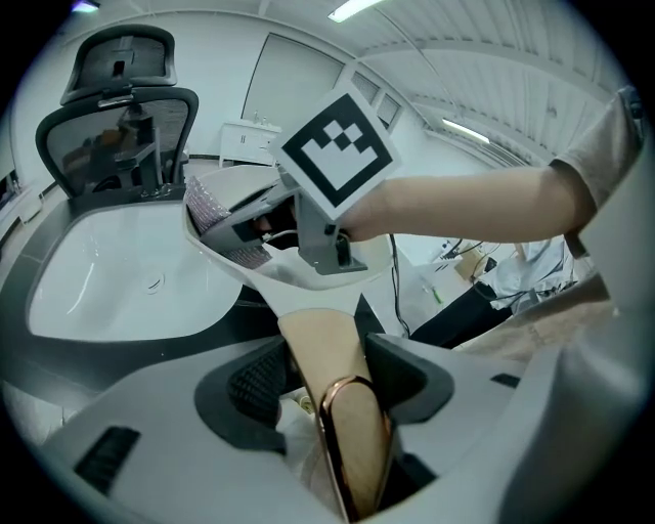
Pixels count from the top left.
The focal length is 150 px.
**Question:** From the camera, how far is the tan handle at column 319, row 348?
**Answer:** 8.1 cm

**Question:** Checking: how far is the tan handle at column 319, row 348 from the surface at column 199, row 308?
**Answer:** 16.6 cm

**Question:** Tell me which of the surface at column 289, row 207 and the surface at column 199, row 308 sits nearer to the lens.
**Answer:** the surface at column 289, row 207

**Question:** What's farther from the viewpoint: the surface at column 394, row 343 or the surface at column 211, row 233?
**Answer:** the surface at column 211, row 233

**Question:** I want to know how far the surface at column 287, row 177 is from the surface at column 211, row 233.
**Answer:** 9.0 cm

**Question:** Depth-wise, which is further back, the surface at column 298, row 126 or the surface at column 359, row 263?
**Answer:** the surface at column 359, row 263

